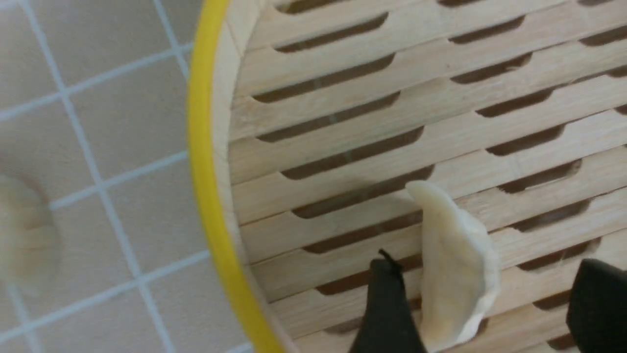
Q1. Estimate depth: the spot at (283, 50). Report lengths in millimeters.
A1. 159 mm

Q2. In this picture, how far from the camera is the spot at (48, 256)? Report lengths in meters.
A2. 0.178 m

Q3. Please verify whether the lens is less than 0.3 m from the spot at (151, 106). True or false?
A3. true

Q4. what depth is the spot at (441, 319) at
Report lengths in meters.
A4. 0.143 m

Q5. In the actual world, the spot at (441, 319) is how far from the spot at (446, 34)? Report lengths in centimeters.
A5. 10.1 cm

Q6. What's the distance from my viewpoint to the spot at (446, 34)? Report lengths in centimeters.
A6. 16.4 cm

